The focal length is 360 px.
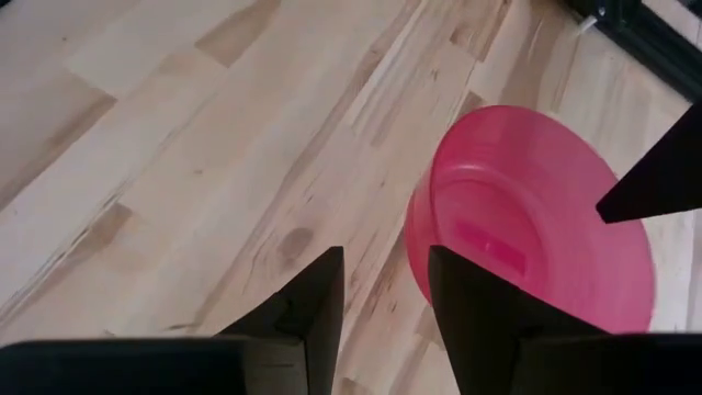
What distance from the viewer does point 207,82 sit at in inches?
10.63

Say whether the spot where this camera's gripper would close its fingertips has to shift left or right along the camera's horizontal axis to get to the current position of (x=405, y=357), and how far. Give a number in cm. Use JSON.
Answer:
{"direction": "right", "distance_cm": 2.4}

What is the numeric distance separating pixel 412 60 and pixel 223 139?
19.6 centimetres

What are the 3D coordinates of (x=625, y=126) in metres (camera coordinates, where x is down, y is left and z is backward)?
(-0.089, -0.325, -0.428)

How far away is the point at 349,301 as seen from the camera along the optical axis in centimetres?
25.8

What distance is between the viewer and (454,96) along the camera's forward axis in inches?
13.77

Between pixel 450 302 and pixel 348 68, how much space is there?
0.272m

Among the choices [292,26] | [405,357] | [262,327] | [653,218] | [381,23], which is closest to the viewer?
[262,327]

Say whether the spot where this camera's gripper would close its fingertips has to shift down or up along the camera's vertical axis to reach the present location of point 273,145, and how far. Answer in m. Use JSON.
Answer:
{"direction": "up", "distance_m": 0.061}

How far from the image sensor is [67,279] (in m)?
0.207

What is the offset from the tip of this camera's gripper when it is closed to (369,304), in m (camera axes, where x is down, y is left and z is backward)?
(0.058, 0.003, -0.153)

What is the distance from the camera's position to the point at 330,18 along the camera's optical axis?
32.7cm

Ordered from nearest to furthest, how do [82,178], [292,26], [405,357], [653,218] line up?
1. [82,178]
2. [405,357]
3. [292,26]
4. [653,218]

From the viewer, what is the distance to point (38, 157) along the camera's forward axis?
0.722 ft

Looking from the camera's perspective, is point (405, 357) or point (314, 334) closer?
point (314, 334)

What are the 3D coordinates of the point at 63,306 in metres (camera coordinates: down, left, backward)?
(0.062, 0.171, -0.203)

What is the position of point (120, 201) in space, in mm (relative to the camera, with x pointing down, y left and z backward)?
(1, 154, -228)

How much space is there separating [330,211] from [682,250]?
40.6 cm

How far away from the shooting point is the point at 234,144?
263mm

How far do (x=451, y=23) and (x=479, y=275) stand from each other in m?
0.368

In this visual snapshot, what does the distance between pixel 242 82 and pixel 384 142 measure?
0.124m

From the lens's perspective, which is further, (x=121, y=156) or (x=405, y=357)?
(x=405, y=357)

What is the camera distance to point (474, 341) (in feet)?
0.244

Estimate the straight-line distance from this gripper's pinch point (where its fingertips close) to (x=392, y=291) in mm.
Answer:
170

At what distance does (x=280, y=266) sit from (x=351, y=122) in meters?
0.133

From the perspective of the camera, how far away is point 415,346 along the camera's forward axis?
265 millimetres

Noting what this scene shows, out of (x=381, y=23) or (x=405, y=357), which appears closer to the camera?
(x=405, y=357)
